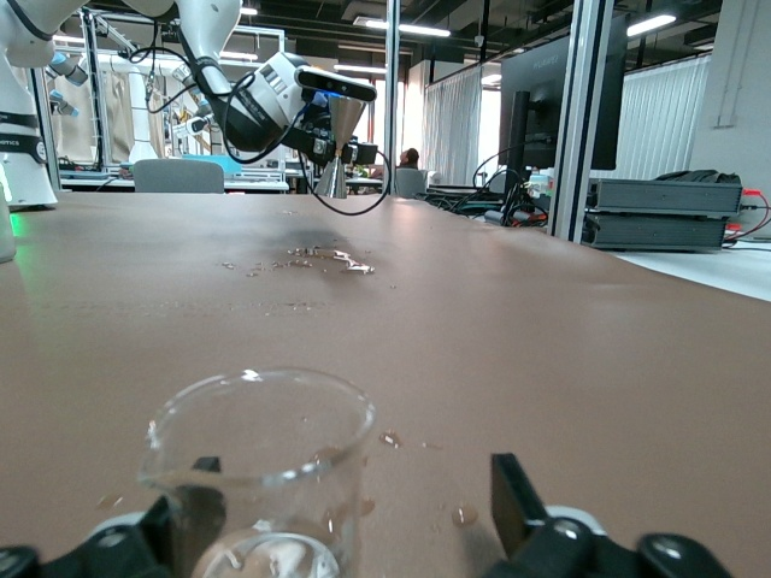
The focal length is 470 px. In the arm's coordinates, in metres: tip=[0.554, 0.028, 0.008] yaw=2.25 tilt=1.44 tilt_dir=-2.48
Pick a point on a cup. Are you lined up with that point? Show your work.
Cup: pixel (284, 430)
Spot straight below the gripper: (355, 510)
Gap right in the picture ≈ -0.035 m
Gap up in the picture ≈ 0.050 m
Picture right, in the arm's axes = (cos(yaw), sin(yaw)) = (cos(2.25), sin(2.25)) = (-0.628, 0.778)
Picture up, in the arm's axes = (-sin(yaw), cos(yaw)) = (-0.778, -0.628)
Move = gap right · picture right + gap up · picture up = -0.035 · (-0.628, 0.778) + 0.050 · (-0.778, -0.628) = (-0.017, -0.059) m
Target = tip + move = (0.554, 0.028) + (-0.017, -0.059) = (0.537, -0.031) m
Distance to move = √((-0.017)² + (-0.059)²) = 0.061 m
Lined up (within 0.02 m)? 0.061 ≥ 0.02, so no
